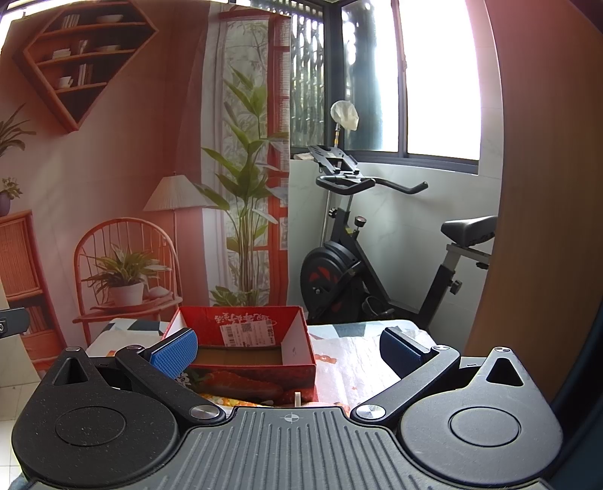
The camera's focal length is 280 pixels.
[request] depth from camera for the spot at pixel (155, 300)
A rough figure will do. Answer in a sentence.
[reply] The depth is 1.0 metres.
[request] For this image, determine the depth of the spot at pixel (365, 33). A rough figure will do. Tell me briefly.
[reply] 1.5 metres.
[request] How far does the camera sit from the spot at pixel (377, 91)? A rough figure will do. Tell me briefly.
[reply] 1.5 metres, roughly.
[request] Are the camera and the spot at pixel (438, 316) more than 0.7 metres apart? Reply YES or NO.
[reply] YES.
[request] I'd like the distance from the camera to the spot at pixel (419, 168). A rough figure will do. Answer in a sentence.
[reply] Its depth is about 1.2 metres.
